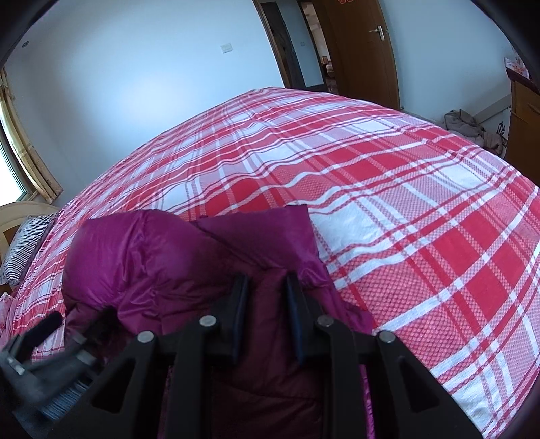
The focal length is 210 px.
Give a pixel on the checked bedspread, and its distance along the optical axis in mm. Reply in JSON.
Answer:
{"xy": [388, 189], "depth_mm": 165}

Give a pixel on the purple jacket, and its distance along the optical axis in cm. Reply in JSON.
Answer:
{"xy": [162, 256], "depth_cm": 11.0}

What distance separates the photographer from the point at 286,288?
103 millimetres

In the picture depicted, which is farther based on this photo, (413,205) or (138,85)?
(138,85)

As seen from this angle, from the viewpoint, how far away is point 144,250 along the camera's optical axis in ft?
0.374

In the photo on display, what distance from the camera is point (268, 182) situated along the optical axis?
230 mm

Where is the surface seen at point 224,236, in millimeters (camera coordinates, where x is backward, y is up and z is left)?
(-121, -3, 23)

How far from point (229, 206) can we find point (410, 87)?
202.8 cm

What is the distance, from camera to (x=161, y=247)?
0.112 meters

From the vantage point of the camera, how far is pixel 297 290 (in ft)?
0.312

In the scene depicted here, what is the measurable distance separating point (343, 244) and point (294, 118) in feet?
1.093

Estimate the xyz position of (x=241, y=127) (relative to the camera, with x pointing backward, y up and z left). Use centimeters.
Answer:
(-43.7, 24.0, 5.4)

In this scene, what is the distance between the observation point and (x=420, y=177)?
0.162 meters

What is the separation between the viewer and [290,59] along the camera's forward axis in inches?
97.77

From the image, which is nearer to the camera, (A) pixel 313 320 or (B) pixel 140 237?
(A) pixel 313 320

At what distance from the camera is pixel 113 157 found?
5.137ft

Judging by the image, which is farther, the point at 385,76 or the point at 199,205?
the point at 385,76

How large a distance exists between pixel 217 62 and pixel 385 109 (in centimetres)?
183.1

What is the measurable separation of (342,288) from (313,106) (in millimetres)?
444
